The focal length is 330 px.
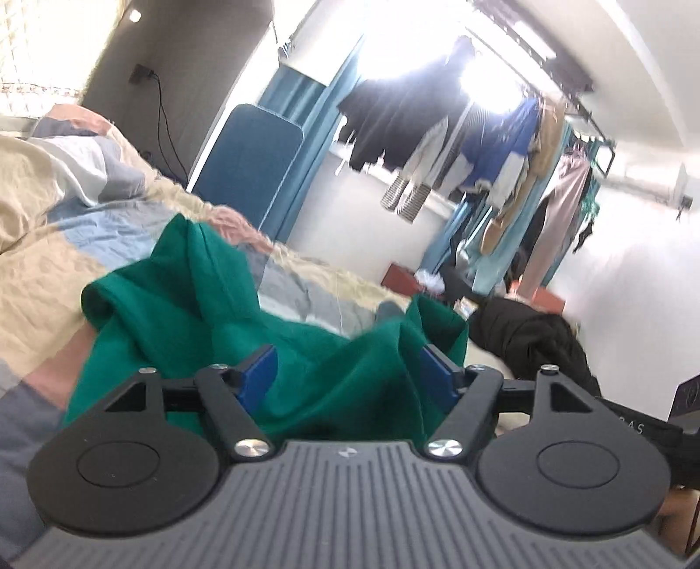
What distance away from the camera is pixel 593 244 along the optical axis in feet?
6.971

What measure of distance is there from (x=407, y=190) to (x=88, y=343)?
229.0 centimetres

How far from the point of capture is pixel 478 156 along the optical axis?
1.827 m

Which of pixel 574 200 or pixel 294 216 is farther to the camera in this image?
pixel 294 216

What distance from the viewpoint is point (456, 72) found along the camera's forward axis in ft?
4.748

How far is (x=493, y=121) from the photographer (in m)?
1.728

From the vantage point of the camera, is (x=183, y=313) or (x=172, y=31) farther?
(x=172, y=31)

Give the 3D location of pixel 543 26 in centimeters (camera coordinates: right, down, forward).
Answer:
(129.5, -167.7, 145.1)

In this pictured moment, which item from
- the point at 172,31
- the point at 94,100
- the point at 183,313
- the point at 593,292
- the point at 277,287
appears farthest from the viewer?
the point at 593,292

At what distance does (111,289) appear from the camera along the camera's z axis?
30.4 cm

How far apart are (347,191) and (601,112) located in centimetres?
227.6

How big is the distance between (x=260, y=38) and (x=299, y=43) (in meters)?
0.981

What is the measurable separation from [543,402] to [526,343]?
2.579 feet

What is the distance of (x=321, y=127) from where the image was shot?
7.883ft

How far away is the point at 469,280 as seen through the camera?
2.320 m

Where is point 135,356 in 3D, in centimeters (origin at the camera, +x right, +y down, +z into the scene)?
(-21.9, 8.2, 28.3)

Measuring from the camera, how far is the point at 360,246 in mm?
2838

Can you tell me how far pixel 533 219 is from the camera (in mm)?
1948

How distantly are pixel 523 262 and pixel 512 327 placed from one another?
1.363 metres

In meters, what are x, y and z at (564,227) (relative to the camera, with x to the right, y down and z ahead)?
(1.329, -0.304, 1.739)

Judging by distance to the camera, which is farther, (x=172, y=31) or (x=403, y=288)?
(x=403, y=288)

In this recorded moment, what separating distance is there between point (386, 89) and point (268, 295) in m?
1.451

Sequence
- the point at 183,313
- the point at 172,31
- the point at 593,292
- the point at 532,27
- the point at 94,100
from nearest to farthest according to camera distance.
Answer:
the point at 183,313 → the point at 94,100 → the point at 172,31 → the point at 532,27 → the point at 593,292
